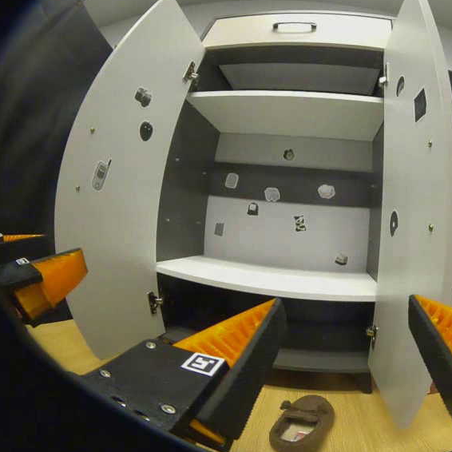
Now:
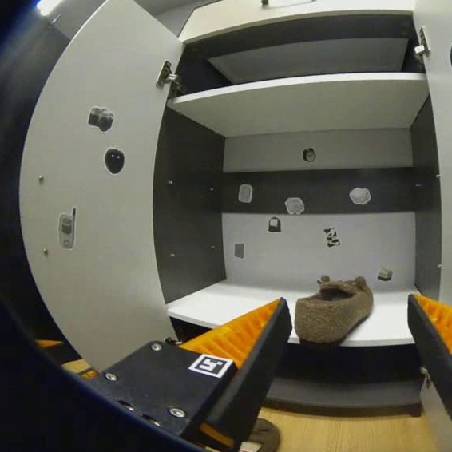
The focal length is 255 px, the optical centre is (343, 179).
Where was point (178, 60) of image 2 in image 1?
[200, 62]
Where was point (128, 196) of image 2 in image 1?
[148, 161]
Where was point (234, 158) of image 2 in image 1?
[225, 150]
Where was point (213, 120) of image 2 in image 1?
[216, 117]
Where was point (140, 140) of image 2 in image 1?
[166, 119]
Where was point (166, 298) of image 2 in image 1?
[157, 255]
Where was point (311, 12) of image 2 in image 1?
[310, 41]
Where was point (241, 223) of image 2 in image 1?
[224, 205]
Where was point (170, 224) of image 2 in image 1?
[171, 194]
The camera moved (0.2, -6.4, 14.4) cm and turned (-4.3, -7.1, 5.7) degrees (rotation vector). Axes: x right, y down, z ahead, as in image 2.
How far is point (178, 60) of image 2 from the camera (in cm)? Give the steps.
Match in image 1: (200, 62)
Lens distortion: too large to triangulate
Depth ≈ 38.5 cm
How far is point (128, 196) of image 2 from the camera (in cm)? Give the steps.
Match in image 1: (148, 161)
Lens distortion: too large to triangulate
Depth ≈ 29.8 cm
